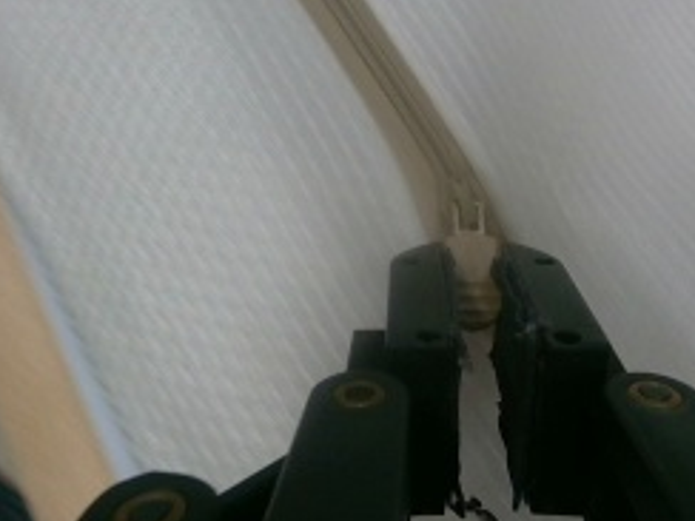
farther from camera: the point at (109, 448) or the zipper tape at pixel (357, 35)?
That would be the zipper tape at pixel (357, 35).

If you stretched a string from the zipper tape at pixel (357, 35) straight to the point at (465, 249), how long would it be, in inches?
Somewhere around 2.8 in.

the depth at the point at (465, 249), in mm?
109 mm from the camera.

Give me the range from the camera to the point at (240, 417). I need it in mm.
That's 131 mm.

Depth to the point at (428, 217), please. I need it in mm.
Around 132 mm.

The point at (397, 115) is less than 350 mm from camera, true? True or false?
true

